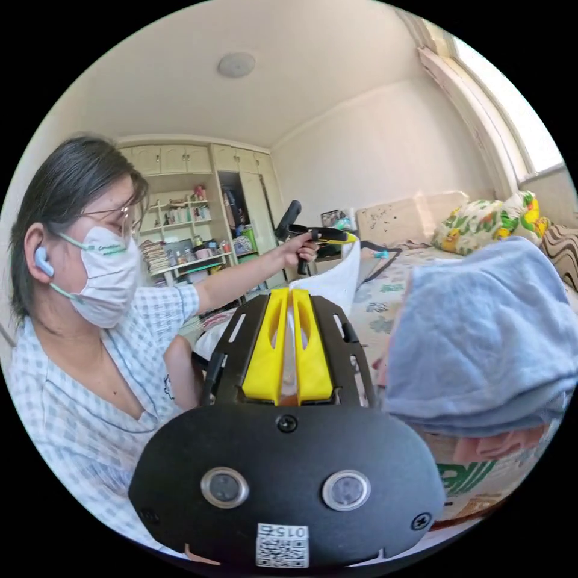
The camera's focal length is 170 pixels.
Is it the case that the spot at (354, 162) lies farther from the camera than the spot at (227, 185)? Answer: Nope
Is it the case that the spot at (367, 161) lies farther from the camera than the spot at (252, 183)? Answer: Nope
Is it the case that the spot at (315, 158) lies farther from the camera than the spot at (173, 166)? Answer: Yep
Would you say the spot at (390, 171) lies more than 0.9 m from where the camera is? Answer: Yep
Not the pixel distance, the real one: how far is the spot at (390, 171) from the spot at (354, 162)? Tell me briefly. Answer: Straight line: 0.59 m.
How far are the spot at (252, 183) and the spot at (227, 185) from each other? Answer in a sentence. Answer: They're about 0.46 m apart.
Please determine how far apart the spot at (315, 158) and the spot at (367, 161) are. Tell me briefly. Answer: ~0.94 m
